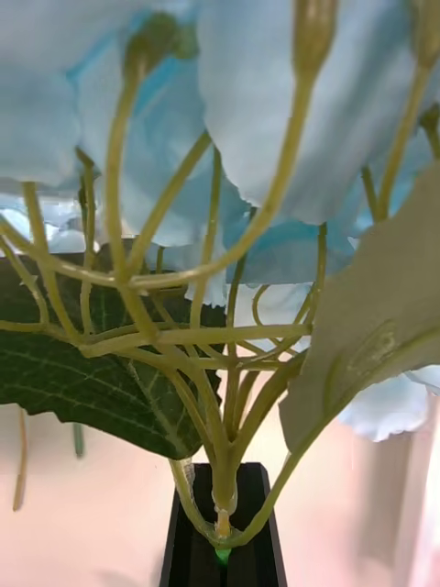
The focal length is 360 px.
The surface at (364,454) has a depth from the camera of 29.1 cm.
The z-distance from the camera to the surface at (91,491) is 32.5 cm.
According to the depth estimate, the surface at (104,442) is 31.6 cm from the camera.
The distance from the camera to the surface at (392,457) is 28.8 cm.
